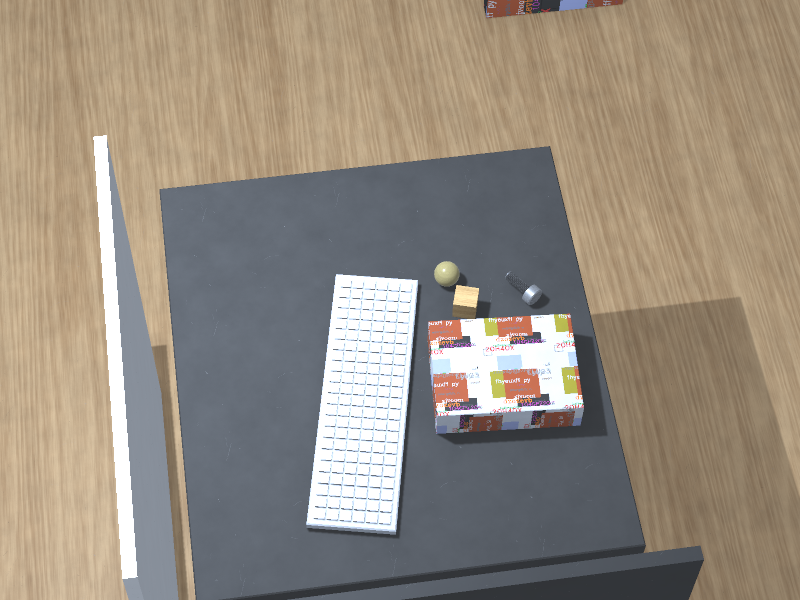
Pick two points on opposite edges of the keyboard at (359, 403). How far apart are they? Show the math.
Actual size ≈ 12.8 cm
Edges: (321, 400), (406, 407)
Size in pixels = √((406 − 321)² + (407 − 400)²) = 85 px
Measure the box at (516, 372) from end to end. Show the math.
Actual size ≈ 22.2 cm
Edges: (431, 377), (578, 369)
Size in pixels = √((578 − 431)² + (377 − 369)²) = 147 px
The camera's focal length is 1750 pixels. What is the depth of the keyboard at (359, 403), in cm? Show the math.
Depth = focal length × actual size / size in pixels = 1750 × 12.8 / 85 = 263.5 cm
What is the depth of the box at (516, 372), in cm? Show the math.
Depth = focal length × actual size / size in pixels = 1750 × 22.2 / 147 = 264.3 cm
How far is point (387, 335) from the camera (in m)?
2.688
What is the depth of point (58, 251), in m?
3.606
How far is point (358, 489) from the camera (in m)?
2.547
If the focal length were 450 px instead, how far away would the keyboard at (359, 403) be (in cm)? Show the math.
Depth = focal length × actual size / size in pixels = 450 × 12.8 / 85 = 67.8 cm
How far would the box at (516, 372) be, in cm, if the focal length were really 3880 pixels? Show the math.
Depth = focal length × actual size / size in pixels = 3880 × 22.2 / 147 = 586.0 cm
